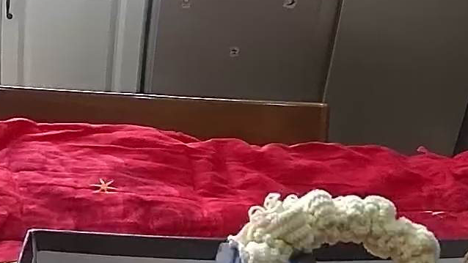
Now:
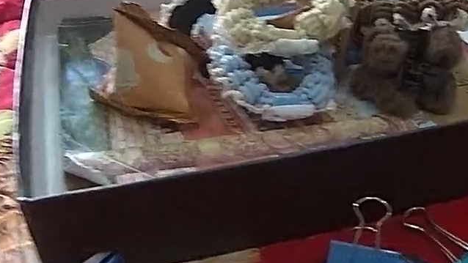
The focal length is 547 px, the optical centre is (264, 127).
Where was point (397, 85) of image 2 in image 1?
out of view
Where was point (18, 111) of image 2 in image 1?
out of view
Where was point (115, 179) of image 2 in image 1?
out of view
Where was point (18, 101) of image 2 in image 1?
out of view
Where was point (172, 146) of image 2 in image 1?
out of view
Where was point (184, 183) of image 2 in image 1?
out of view
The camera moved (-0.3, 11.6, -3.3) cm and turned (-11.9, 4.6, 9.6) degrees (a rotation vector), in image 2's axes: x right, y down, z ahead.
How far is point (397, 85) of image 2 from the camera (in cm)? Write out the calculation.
Same point in image 1: out of view, so can't triangulate
Depth ~ 26.4 cm
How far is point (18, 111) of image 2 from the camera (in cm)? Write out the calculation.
Same point in image 1: out of view, so can't triangulate
Depth ~ 19.6 cm
